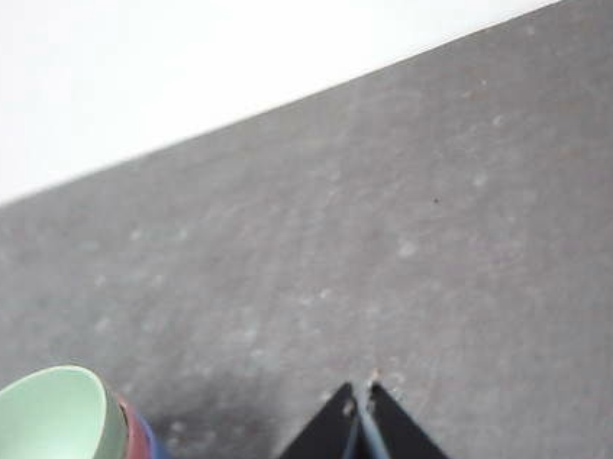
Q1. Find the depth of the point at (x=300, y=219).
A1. 24 inches

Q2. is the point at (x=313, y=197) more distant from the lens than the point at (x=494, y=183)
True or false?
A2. true

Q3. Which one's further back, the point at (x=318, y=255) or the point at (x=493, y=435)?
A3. the point at (x=318, y=255)

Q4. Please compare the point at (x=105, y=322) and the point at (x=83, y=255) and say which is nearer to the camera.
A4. the point at (x=105, y=322)

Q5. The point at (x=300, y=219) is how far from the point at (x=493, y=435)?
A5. 12 inches

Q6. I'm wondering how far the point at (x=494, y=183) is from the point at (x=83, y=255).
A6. 19 inches

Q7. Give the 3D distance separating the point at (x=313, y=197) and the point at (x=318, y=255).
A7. 4 inches

